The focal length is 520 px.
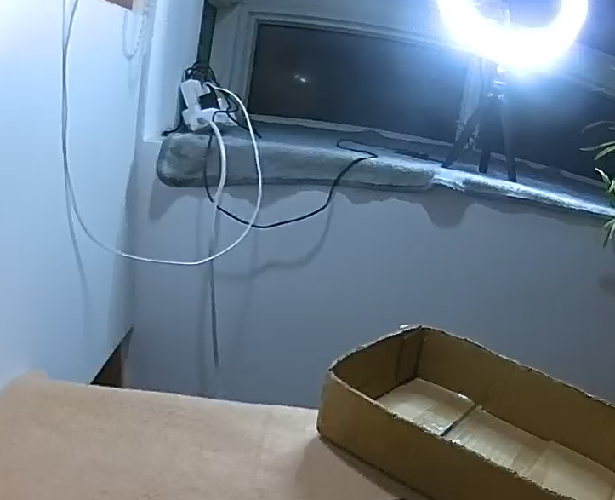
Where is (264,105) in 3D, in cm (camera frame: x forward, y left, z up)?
(154.8, 13.2, 44.3)

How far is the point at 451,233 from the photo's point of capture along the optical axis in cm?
81.8

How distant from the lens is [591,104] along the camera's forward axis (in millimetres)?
1467

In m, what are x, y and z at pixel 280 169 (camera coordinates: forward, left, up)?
(0.799, 0.042, 0.125)

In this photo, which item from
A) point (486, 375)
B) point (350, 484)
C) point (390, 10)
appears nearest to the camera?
point (350, 484)

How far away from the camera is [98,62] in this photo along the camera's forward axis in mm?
597

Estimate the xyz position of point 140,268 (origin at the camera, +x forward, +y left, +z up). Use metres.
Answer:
(0.850, 0.279, -0.023)

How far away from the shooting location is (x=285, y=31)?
58.21 inches

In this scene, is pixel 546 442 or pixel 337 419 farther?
pixel 546 442

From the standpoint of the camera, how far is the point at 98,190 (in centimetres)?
66.7

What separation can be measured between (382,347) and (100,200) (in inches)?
17.27

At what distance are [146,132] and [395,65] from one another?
0.936 m

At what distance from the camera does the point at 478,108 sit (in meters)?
0.855

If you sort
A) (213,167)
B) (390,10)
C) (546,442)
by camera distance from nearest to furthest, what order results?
1. (546,442)
2. (213,167)
3. (390,10)

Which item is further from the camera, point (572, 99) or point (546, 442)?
point (572, 99)

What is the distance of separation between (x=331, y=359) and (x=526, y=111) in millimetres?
1089

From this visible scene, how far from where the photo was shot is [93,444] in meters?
0.371

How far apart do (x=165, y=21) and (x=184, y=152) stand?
9.28 inches

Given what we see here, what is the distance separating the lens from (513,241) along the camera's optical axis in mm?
816

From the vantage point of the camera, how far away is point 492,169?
919 millimetres

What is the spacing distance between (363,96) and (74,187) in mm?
1110

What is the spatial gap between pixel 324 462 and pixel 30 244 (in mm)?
366

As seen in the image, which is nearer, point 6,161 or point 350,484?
point 350,484
